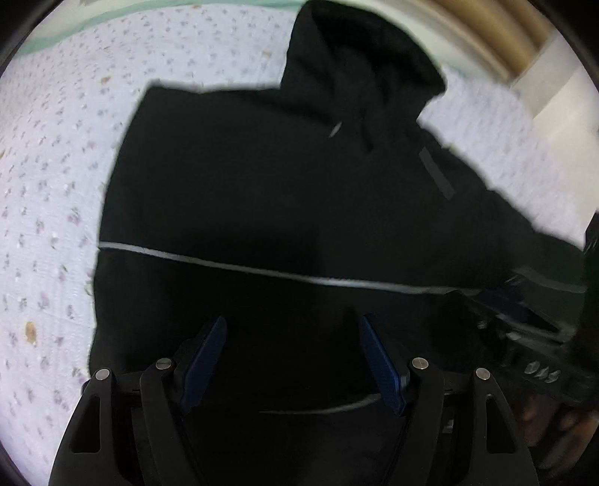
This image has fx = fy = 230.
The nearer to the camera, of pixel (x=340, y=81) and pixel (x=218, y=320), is pixel (x=218, y=320).
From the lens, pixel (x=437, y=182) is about 20 centimetres away.
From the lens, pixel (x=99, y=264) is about 10 centimetres away.
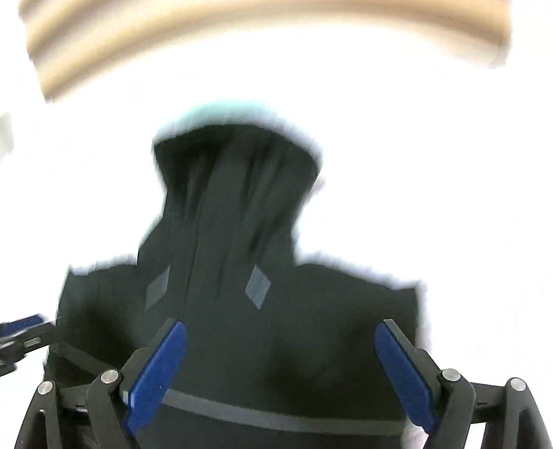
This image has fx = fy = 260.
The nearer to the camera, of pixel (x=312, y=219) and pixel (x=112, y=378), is pixel (x=112, y=378).
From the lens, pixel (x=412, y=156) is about 43 centimetres away.
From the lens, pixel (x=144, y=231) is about 44 centimetres away.
